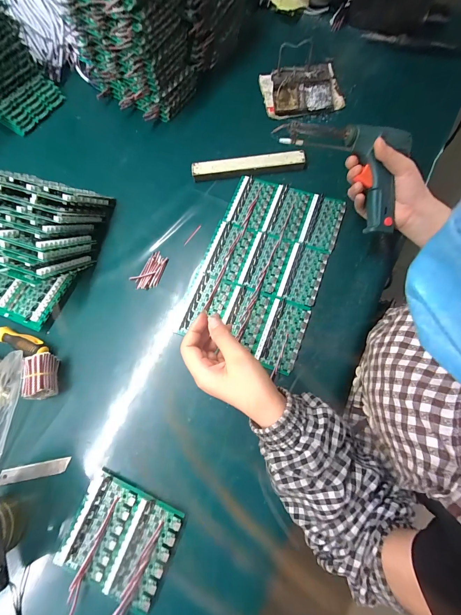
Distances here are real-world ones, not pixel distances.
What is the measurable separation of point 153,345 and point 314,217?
1.084 feet

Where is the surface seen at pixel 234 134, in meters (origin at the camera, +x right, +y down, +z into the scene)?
(0.008, -0.339, 0.543)

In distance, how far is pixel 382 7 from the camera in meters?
0.537

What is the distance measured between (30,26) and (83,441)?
2.775 feet

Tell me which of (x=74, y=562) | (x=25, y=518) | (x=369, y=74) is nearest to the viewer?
(x=74, y=562)

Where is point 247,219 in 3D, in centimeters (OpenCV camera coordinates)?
(2.8, -14.6, 46.1)

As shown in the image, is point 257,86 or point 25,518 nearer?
point 25,518

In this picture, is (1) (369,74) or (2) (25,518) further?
(1) (369,74)

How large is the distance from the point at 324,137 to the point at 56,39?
665mm

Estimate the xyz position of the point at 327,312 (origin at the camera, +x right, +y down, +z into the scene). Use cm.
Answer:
(14.5, 0.7, 41.4)

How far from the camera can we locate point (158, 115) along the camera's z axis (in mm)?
532

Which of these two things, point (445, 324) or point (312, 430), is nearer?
point (445, 324)

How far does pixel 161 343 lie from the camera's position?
414 mm

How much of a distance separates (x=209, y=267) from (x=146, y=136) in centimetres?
30.4

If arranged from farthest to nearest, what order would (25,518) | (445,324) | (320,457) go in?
(25,518) → (320,457) → (445,324)

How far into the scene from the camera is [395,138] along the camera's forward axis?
0.369 meters

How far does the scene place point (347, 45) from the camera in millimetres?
561

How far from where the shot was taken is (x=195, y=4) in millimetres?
491

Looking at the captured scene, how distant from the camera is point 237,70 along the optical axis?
574 mm

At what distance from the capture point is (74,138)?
553 mm

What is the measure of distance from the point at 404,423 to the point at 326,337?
6.65 inches

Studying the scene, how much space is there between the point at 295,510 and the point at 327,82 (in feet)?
2.317

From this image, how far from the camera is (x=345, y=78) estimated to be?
546 millimetres
